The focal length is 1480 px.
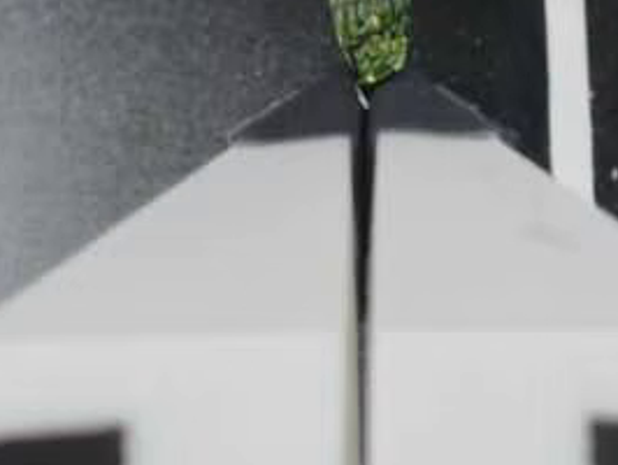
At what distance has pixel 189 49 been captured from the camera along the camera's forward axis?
37.2cm

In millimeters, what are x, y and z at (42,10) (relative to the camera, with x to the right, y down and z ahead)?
(-68, -57, 380)

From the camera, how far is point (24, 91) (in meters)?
0.375

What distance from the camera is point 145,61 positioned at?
373 millimetres

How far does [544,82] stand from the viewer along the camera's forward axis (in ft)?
1.182

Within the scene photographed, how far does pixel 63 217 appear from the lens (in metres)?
0.365

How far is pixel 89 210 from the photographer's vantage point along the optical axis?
36.4cm

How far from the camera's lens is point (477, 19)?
366 millimetres

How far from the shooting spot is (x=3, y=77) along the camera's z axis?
0.376m

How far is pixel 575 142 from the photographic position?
1.164ft
